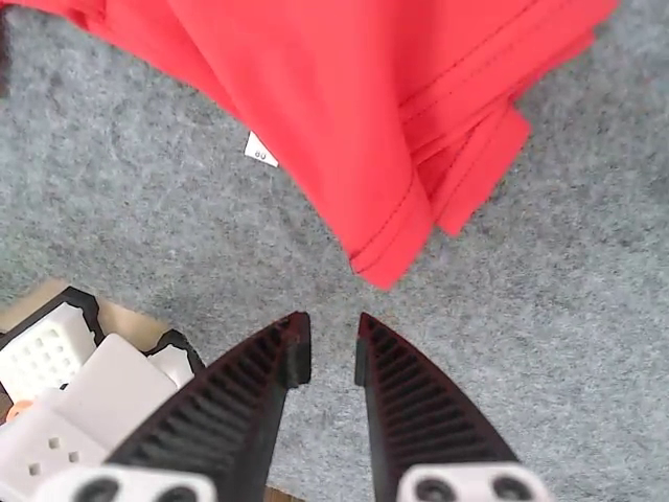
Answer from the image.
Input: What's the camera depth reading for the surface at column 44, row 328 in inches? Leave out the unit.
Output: 9.0
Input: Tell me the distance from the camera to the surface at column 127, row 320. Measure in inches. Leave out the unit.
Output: 9.7
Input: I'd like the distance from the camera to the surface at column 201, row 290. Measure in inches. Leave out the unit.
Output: 9.0
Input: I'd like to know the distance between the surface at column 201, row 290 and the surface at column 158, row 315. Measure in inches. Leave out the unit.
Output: 1.1
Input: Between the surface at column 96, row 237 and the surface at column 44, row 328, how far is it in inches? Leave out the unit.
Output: 2.1
